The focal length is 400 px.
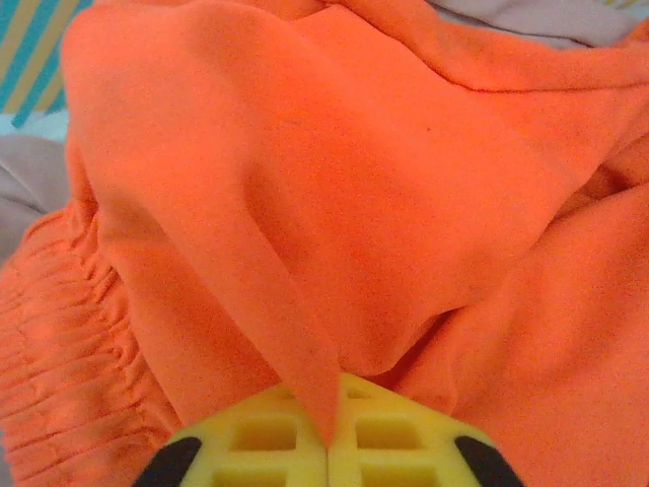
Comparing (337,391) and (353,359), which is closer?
(337,391)

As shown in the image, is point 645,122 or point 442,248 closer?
point 442,248

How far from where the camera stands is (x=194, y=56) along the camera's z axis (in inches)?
3.29

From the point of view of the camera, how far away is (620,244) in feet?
0.481

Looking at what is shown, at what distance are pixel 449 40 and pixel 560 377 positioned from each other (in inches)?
4.62

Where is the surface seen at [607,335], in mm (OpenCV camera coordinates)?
(98, 31, 134)

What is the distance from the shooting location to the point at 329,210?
0.099m

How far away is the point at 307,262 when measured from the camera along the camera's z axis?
94 millimetres

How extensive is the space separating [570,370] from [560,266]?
3.6 cm

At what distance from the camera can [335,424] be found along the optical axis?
66 millimetres

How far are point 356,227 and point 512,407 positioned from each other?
80 millimetres

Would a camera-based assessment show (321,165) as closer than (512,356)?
Yes

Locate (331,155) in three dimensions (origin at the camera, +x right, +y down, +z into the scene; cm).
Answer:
(0.3, -2.2, 10.0)

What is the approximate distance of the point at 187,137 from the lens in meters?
0.080

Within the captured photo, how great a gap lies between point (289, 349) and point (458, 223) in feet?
0.198

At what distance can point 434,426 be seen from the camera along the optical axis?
0.215 ft

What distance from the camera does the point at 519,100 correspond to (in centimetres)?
13.7

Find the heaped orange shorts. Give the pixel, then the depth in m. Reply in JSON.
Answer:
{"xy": [355, 203], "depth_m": 0.101}
